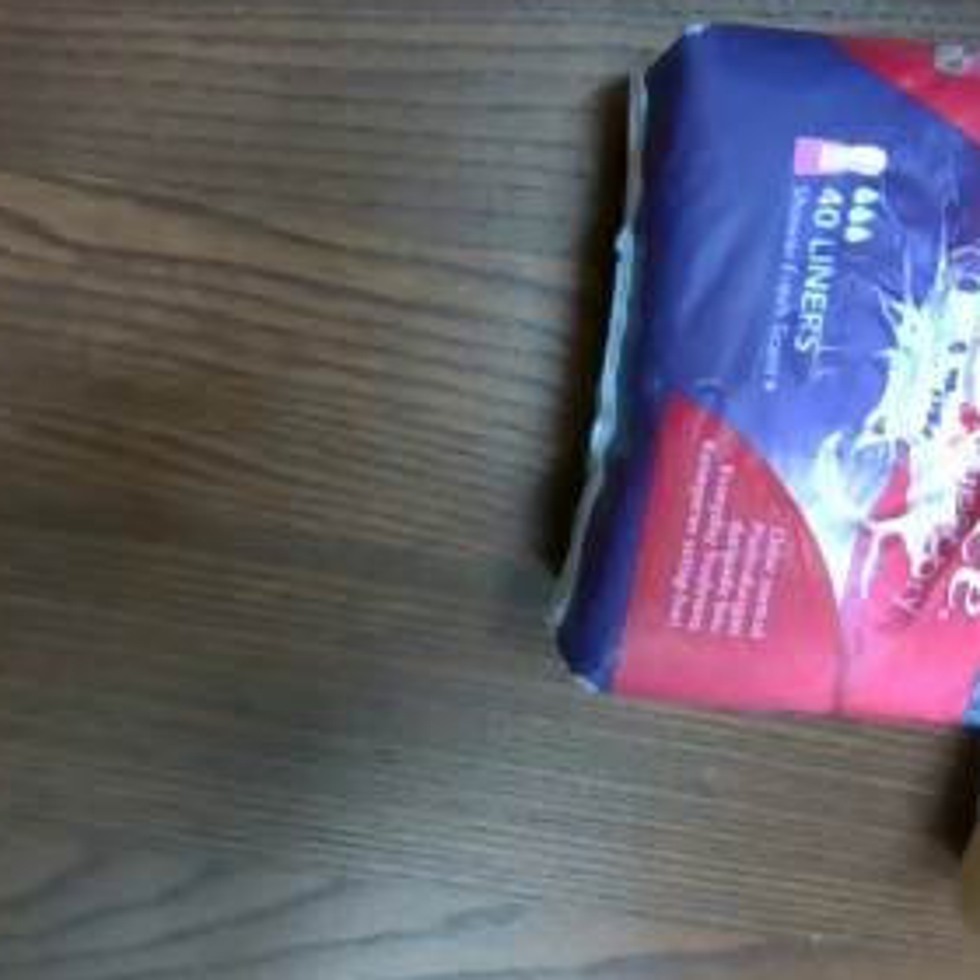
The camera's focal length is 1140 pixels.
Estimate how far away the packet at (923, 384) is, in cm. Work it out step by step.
Actual span ≈ 12.9 cm
Edge pixels: (873, 715), (975, 51)
Span in the image = √((975 - 873)² + (715 - 51)²) = 672 px
Distance = focal length × actual span / span in the image = 1140 × 12.9 / 672 = 21.9 cm
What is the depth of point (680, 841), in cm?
30.4
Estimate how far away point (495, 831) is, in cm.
30.1
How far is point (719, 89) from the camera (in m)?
0.207
